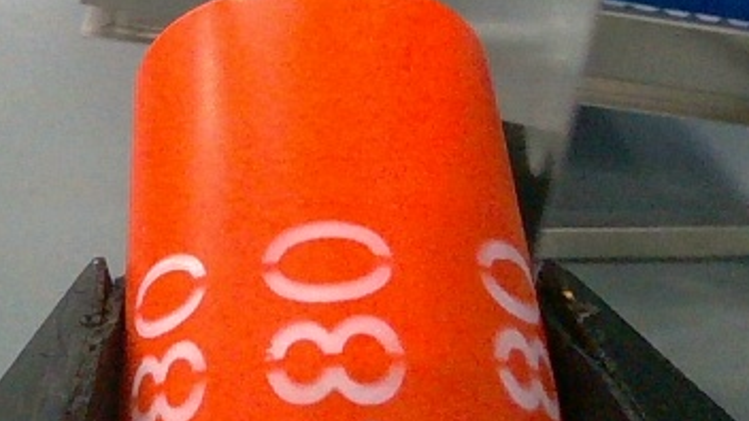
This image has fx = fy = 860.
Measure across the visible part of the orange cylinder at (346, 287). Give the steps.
Real span ≈ 3.8 cm
Edges: (128, 287), (530, 287)
Span in the image = 530 - 128 = 402 px
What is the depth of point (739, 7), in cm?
89.6
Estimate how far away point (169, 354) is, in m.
0.08
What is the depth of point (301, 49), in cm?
8.7
